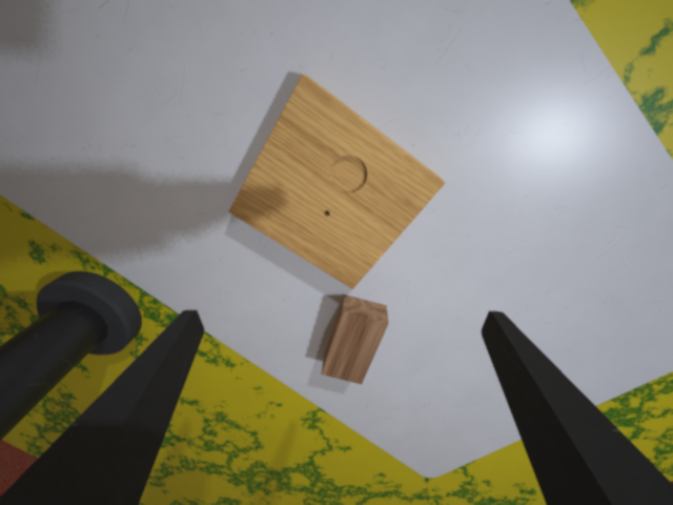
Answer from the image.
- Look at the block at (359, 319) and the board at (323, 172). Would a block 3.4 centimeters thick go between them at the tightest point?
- No.
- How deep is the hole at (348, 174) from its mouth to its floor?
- 0.3 centimeters.
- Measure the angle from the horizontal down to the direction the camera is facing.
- 63°.
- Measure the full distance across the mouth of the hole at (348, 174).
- 2.6 centimeters.
